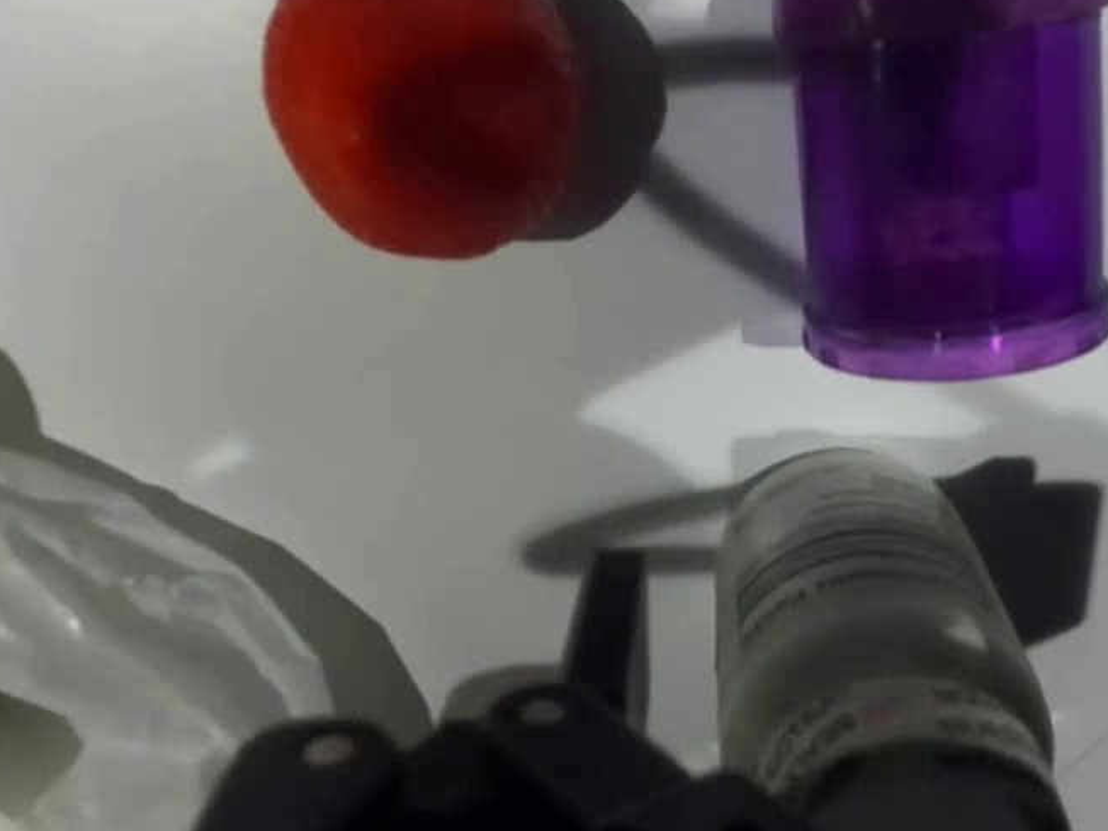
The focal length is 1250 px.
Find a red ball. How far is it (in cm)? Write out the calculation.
Position in the image: (418, 92)
Edge pixels: (291, 161), (564, 24)
Size in the image = √((564 − 291)² + (161 − 24)²) = 305 px
Actual size ≈ 4.1 cm
Distance from the camera = focal length × actual size ÷ size in the image = 1250 × 4.1 ÷ 305 = 16.8 cm
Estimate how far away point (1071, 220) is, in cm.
17.0
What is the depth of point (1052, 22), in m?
0.156
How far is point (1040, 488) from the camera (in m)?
0.224
